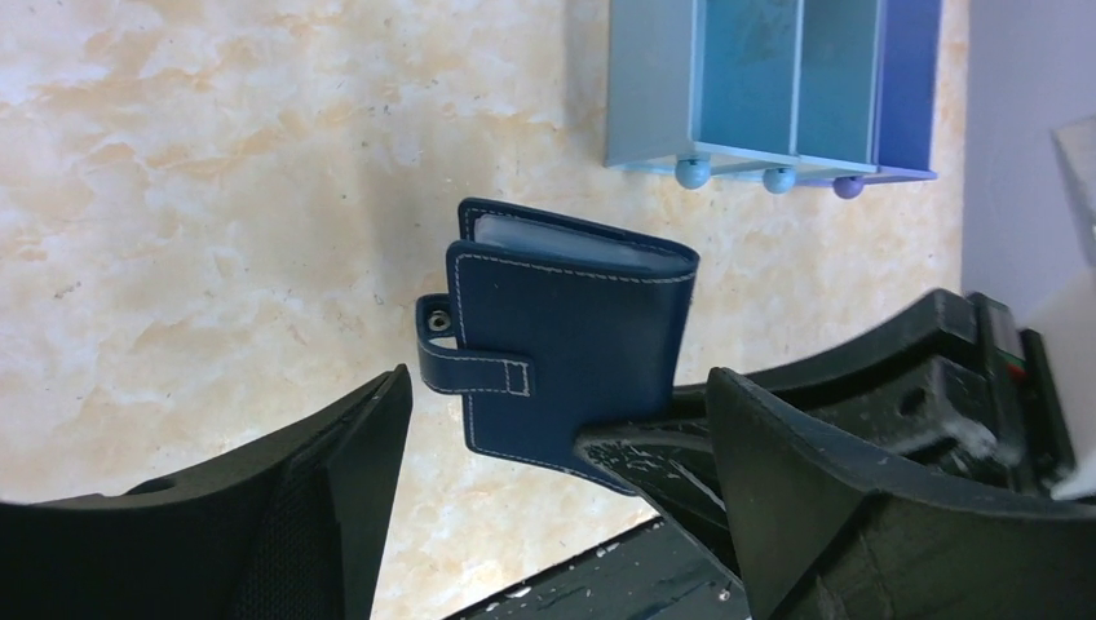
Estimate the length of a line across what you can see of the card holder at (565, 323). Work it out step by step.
Real size ≈ 8.9 cm
Edges: (416, 312), (673, 373)
Size in the image = sqrt((673 - 416)^2 + (373 - 312)^2) = 264 px
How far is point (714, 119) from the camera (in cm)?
33.4
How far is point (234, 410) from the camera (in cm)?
23.8
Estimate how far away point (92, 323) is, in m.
0.21
